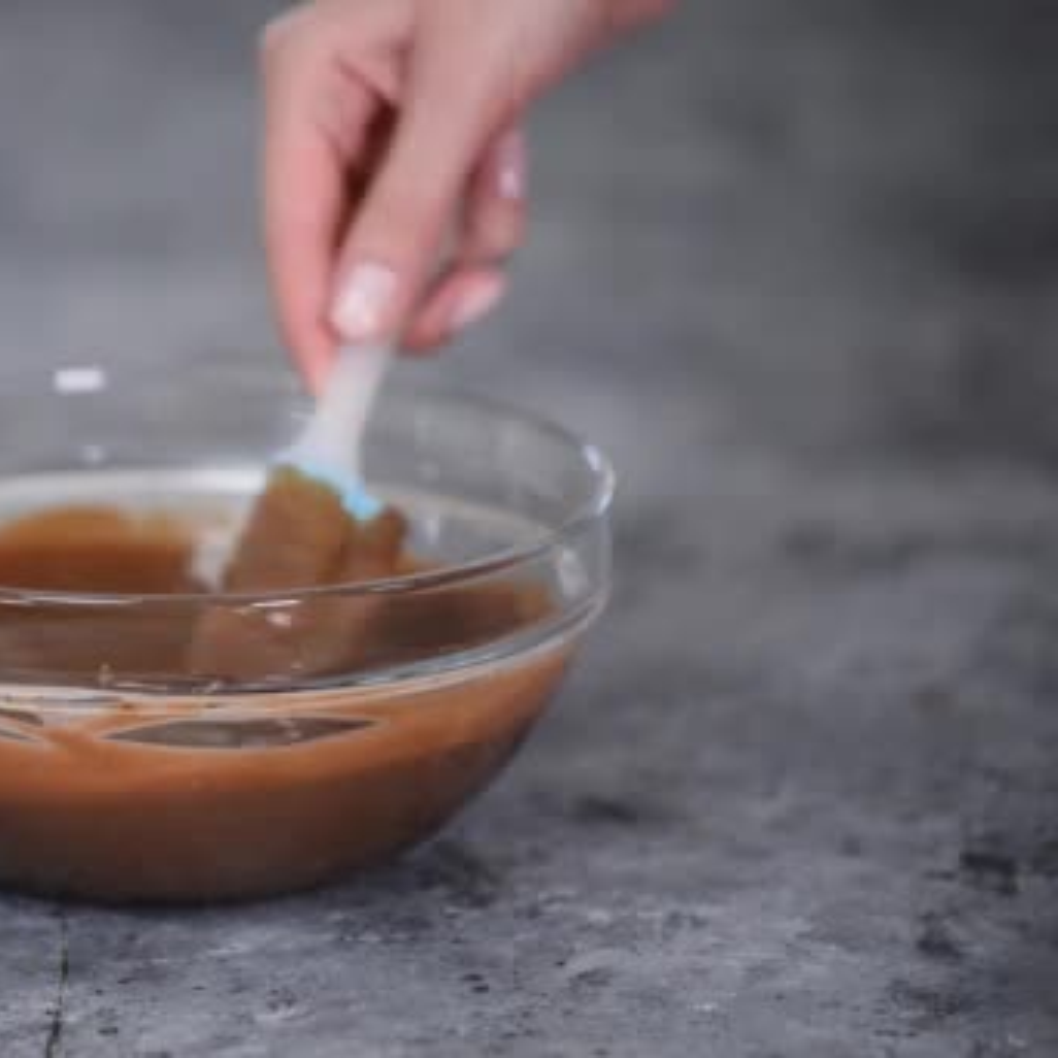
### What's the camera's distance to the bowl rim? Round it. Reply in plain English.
Looking through the camera, the bowl rim is about 73 cm away.

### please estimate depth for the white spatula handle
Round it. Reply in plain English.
The distance between the lens and the white spatula handle is 83 cm.

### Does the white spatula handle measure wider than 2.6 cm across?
no

